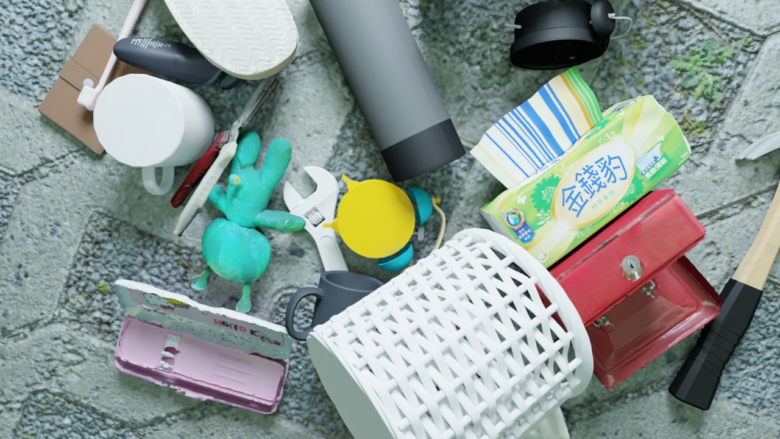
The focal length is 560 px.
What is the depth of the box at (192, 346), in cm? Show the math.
Opposite edges: (121, 324), (287, 375)
Real size across the line of sight ≈ 19.8 cm
Size in pixels = √((287 − 121)² + (375 − 324)²) = 174 px
Distance from the camera = focal length × real size ÷ size in pixels = 560 × 19.8 ÷ 174 = 63.7 cm
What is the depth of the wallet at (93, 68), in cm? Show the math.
Opposite edges: (116, 36), (60, 126)
Real size across the line of sight ≈ 12.0 cm
Size in pixels = √((116 − 60)² + (126 − 36)²) = 106 px
Distance from the camera = focal length × real size ÷ size in pixels = 560 × 12.0 ÷ 106 = 63.4 cm
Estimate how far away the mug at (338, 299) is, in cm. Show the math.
Opposite edges: (289, 335), (371, 276)
Real size across the line of sight ≈ 10.7 cm
Size in pixels = √((371 − 289)² + (335 − 276)²) = 101 px
Distance from the camera = focal length × real size ÷ size in pixels = 560 × 10.7 ÷ 101 = 59.3 cm
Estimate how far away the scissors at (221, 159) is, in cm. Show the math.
Opposite edges: (268, 78), (174, 230)
Real size across the line of sight ≈ 19.2 cm
Size in pixels = √((268 − 174)² + (230 − 78)²) = 179 px
Distance from the camera = focal length × real size ÷ size in pixels = 560 × 19.2 ÷ 179 = 60.1 cm
